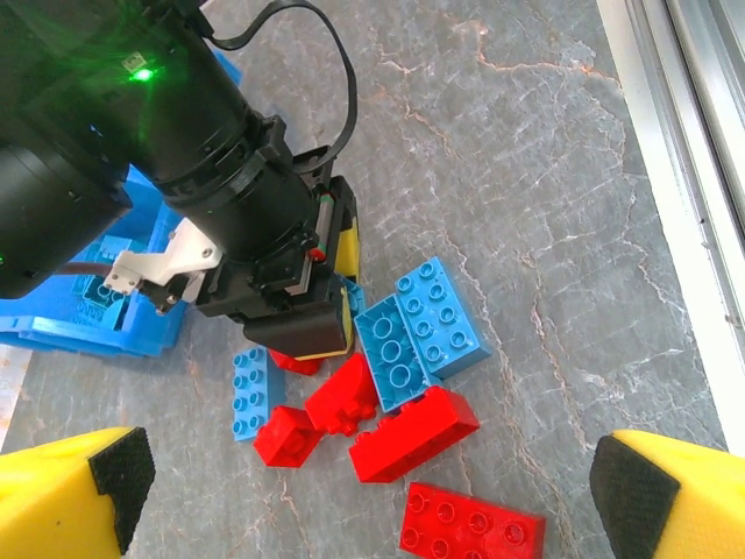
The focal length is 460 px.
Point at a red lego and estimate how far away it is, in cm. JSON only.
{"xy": [431, 424], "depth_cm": 22.7}
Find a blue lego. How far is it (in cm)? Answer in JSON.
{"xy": [448, 342], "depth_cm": 25.0}
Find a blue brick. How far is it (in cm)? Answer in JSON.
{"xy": [260, 379], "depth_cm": 31.9}
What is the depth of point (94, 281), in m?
0.482
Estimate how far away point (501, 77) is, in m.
0.320
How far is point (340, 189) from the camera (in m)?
0.261
